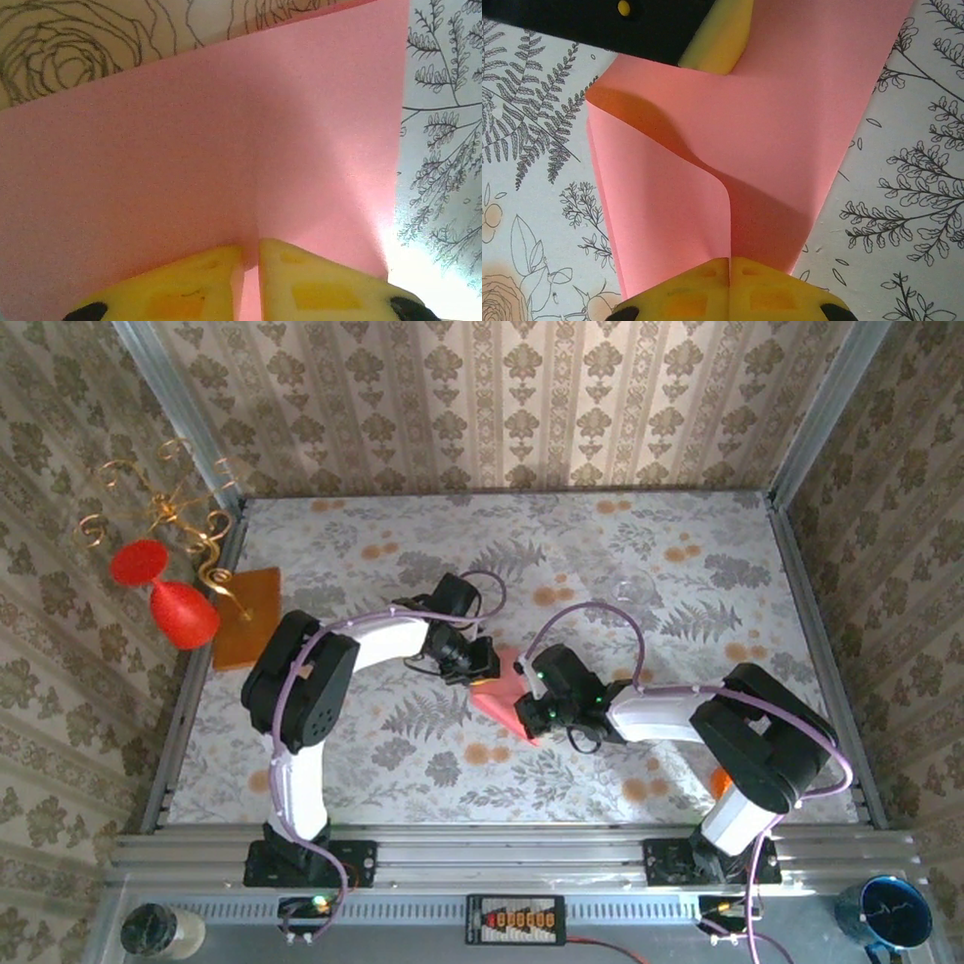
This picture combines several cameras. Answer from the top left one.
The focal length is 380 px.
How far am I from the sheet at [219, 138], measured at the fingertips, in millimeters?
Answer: 36 mm.
